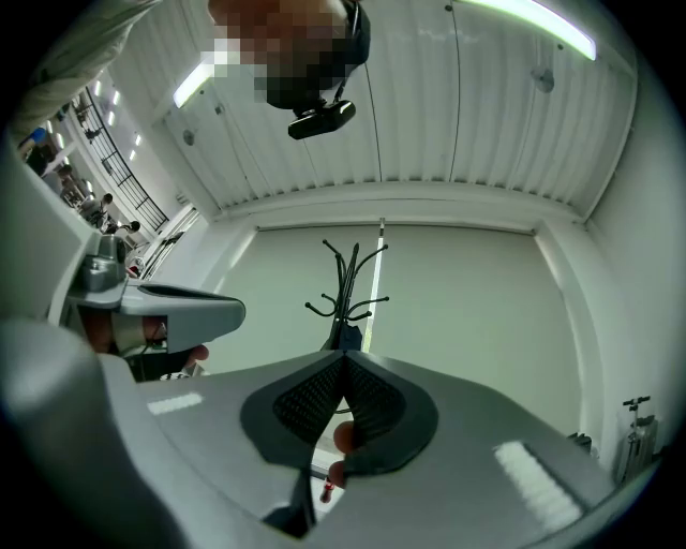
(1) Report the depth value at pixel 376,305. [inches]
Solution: 43.8 in.
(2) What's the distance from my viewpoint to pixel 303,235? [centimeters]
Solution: Depth: 179.7 cm.
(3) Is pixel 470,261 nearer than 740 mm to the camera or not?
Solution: no
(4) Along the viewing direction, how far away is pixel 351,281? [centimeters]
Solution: Roughly 67.1 cm.
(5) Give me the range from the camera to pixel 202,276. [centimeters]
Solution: The camera is 154.0 cm from pixel 202,276.
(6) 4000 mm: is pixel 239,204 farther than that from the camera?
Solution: no
